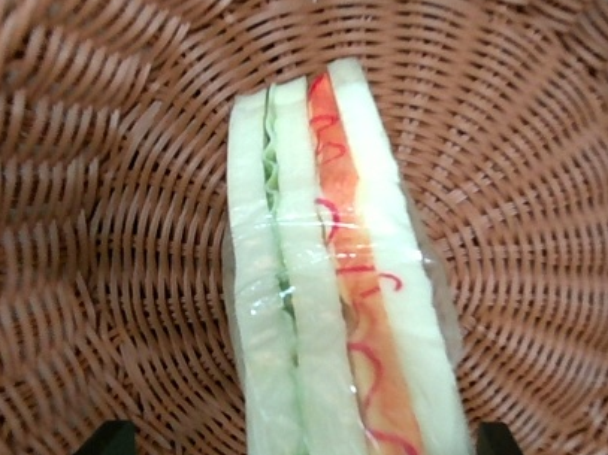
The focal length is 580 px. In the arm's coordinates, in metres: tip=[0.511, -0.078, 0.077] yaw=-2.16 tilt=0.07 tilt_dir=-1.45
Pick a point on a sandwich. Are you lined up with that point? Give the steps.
Sandwich: pixel (327, 345)
Where the gripper would land: (310, 431)
Gap right in the image ≈ 0.005 m
Gap up in the image ≈ 0.032 m
Image right, in the arm's axes = (cos(yaw), sin(yaw)) = (cos(-2.16), sin(-2.16)) = (-0.556, -0.831)
Image up, in the arm's axes = (-sin(yaw), cos(yaw)) = (0.831, -0.556)
Move = gap right × image right + gap up × image up = 0.005 × (-0.556, -0.831) + 0.032 × (0.831, -0.556) = (0.024, -0.022) m
New position = tip + move = (0.511, -0.078) + (0.024, -0.022) = (0.535, -0.100) m
Length of the move = √(0.024² + (-0.022)²) = 0.033 m
Lined up (within 0.02 m)? 0.033 ≥ 0.02, so no
